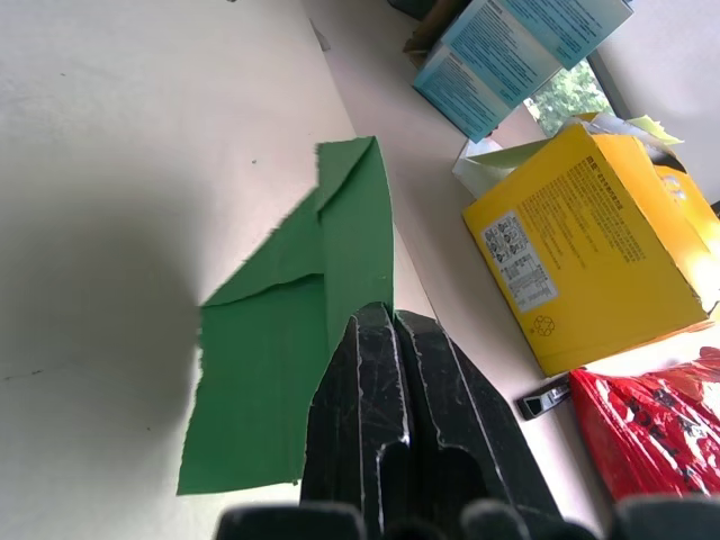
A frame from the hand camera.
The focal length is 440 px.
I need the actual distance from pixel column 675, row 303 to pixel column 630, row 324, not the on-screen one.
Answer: 3 cm
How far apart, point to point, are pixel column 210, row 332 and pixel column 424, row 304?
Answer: 14 cm
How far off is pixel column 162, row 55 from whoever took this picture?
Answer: 25 cm
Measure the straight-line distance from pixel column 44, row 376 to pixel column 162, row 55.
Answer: 19 cm
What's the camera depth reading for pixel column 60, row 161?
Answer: 18 cm
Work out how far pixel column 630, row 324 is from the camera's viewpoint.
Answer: 27 cm
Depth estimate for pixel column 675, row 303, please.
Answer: 25 cm
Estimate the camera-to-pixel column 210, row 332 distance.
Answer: 18 cm
